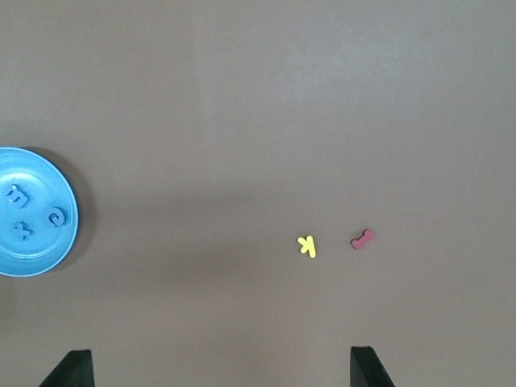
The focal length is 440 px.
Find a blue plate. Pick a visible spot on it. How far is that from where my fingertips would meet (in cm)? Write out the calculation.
Where the fingertips would meet: pixel (222, 356), depth ≈ 16.4 cm
Blue plate: pixel (14, 207), depth ≈ 66.4 cm
Ahead = object depth − fingertip depth = 66.4 − 16.4 = 50.0 cm
Right of the fingertips ≈ -35.1 cm
Down from the fingertips ≈ -4.4 cm
Distance = √(ahead² + right² + down²) = √(50.0² + (-35.1)² + (-4.4)²) = 61.2 cm
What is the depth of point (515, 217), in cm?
63.2
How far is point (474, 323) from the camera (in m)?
0.666
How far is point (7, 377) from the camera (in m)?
0.728
